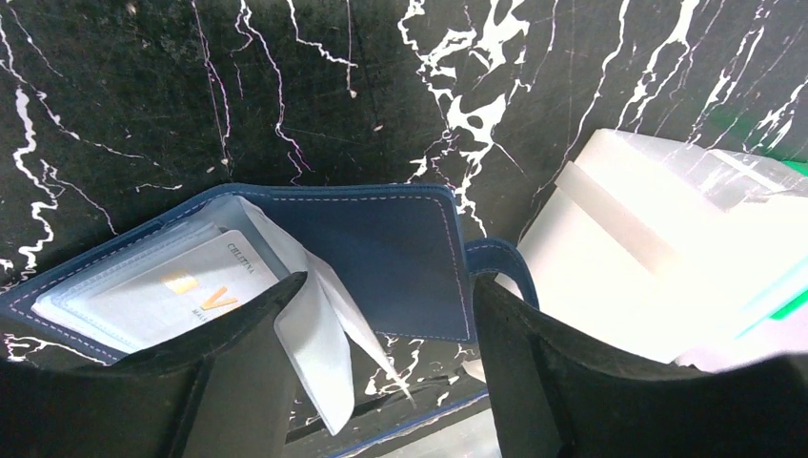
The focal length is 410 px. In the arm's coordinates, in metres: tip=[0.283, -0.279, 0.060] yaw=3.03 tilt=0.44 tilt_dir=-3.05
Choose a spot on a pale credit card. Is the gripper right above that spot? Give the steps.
Pale credit card: pixel (185, 291)
Where the gripper would land: (383, 271)
Offset right in the image ≈ -0.068 m
Offset up in the image ≈ -0.001 m
Image right, in the arm's axes = (cos(yaw), sin(yaw)) = (cos(3.03), sin(3.03)) = (-0.994, 0.111)
Image up, in the arm's axes = (-sin(yaw), cos(yaw)) = (-0.111, -0.994)
Move = offset right · image right + offset up · image up = -0.068 · (-0.994, 0.111) + (-0.001) · (-0.111, -0.994) = (0.068, -0.007) m
Goal = tip + move = (0.283, -0.279) + (0.068, -0.007) = (0.351, -0.286) m
Distance to move = √(0.068² + (-0.007)²) = 0.068 m
Lined up (within 0.02 m)? 0.068 ≥ 0.02, so no
